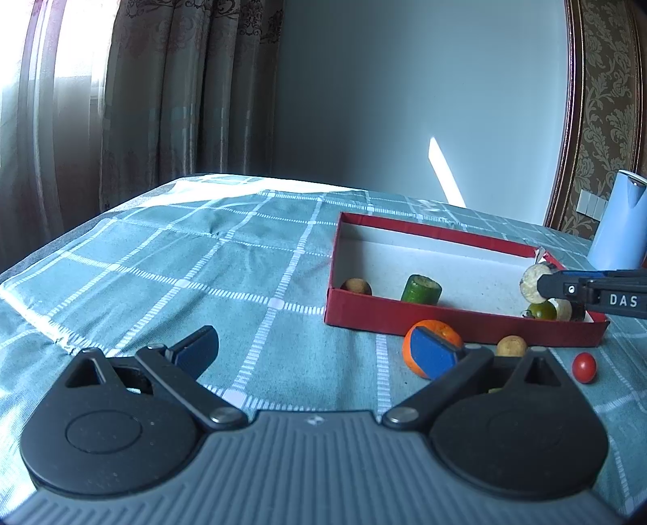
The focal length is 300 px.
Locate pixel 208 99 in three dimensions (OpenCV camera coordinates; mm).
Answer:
(-352, -517, 854)

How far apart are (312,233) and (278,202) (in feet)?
0.433

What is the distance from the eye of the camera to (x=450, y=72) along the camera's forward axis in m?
0.902

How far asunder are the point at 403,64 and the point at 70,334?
1.246 meters

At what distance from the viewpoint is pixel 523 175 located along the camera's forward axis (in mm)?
913

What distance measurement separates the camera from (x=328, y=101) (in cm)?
112.3

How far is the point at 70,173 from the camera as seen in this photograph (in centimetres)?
54.1

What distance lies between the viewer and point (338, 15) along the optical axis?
3.142 feet

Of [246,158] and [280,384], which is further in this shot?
[246,158]

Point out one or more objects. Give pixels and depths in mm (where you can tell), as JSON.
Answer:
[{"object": "tan round fruit", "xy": [511, 346], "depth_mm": 185}, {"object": "pale blue container", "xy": [618, 230]}, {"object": "red cherry tomato", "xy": [584, 366]}, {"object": "brown round fruit", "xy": [356, 286]}, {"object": "red box", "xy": [445, 317], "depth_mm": 204}]

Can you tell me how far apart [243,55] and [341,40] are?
1.325 feet

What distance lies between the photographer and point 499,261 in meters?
0.363

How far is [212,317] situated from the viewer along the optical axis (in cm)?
21.8

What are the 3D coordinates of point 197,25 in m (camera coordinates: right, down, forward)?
(-0.334, -0.657, 0.619)

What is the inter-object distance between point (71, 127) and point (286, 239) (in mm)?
658

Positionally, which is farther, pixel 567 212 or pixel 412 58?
pixel 412 58

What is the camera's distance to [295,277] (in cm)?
28.5

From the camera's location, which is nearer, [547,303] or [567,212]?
[547,303]
